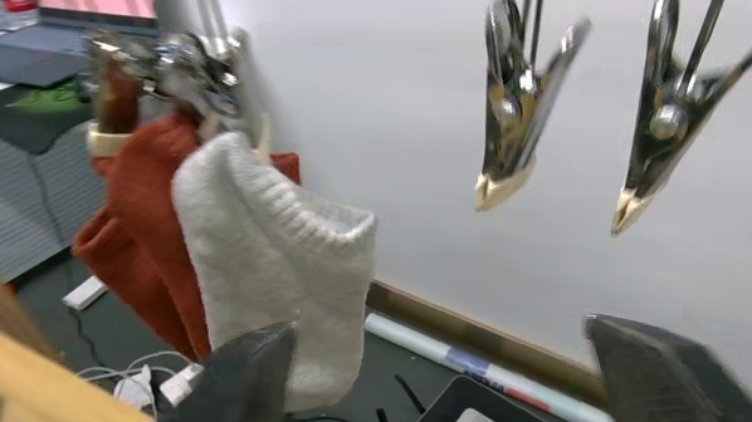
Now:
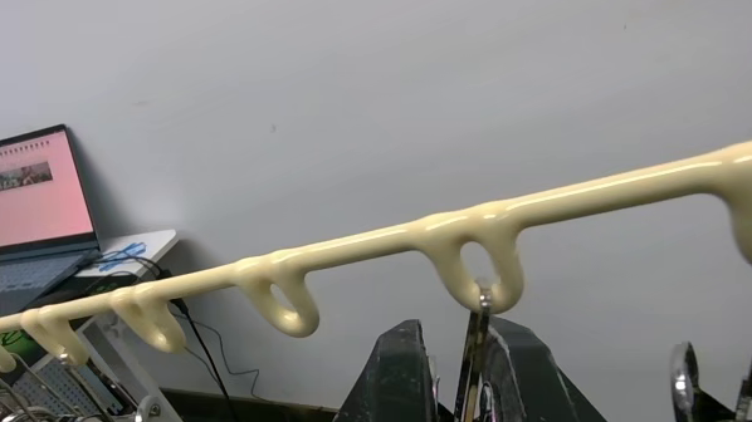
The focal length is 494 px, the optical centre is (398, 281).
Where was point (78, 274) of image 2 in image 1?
hidden
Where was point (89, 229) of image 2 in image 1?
[154, 16]
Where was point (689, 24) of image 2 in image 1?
out of view
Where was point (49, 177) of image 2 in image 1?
out of view
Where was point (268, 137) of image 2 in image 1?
out of view
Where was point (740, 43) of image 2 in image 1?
out of view
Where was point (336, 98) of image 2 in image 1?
out of view
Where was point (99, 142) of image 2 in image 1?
out of view
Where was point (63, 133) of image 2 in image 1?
out of view
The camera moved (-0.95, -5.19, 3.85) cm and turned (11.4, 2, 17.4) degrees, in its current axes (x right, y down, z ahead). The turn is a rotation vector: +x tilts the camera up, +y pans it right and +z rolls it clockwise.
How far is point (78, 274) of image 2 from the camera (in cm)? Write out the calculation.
Match in image 1: hidden, so can't triangulate
Estimated depth ≈ 89.5 cm
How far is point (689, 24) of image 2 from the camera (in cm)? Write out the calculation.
Match in image 1: out of view, so can't triangulate
Estimated depth ≈ 53.4 cm
